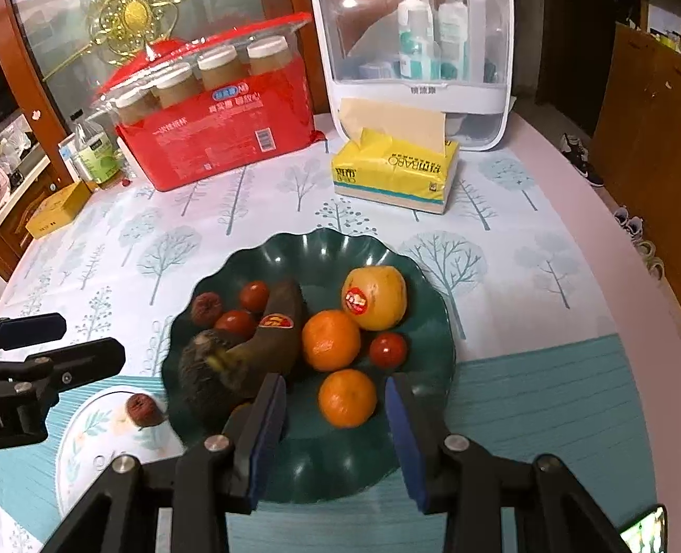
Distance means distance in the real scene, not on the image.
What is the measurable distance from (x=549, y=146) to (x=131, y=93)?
25.27 inches

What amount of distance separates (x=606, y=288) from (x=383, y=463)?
285 mm

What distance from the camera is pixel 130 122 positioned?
33.8cm

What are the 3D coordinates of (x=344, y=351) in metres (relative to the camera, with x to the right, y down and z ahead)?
(0.003, 0.051, 0.214)

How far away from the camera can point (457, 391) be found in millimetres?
219

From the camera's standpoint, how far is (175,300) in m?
0.313

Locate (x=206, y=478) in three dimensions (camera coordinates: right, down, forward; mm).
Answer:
(-31, 47, 59)

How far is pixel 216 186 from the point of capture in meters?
0.441

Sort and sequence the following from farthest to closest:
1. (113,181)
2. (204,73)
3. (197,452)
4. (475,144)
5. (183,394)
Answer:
(113,181)
(475,144)
(204,73)
(183,394)
(197,452)

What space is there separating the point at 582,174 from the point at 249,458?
215.9cm

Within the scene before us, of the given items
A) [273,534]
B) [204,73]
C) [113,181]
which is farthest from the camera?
[113,181]

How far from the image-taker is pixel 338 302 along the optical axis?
27.6cm

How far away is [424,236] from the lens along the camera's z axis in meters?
0.320

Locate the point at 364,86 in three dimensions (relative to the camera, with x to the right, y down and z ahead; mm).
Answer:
(30, -236, 344)

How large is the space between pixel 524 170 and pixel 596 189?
5.476 feet

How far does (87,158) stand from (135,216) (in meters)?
0.236

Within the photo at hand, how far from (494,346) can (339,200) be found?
23.8 cm

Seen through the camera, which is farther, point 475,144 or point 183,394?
point 475,144

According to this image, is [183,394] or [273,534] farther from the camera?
[183,394]

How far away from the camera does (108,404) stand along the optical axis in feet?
0.791

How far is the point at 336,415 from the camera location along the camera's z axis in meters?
0.192

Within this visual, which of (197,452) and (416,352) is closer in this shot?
(197,452)

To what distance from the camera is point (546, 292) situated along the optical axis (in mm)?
260
